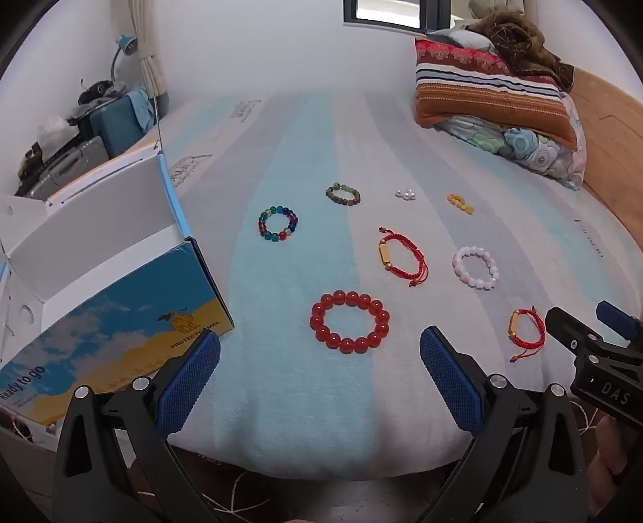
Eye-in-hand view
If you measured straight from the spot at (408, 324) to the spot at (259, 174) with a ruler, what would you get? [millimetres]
389 mm
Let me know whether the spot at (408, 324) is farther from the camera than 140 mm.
yes
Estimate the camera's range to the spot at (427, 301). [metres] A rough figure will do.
0.26 m
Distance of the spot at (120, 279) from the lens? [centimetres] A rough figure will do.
12 cm
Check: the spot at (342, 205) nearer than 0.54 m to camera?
yes
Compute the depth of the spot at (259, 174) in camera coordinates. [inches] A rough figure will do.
18 in
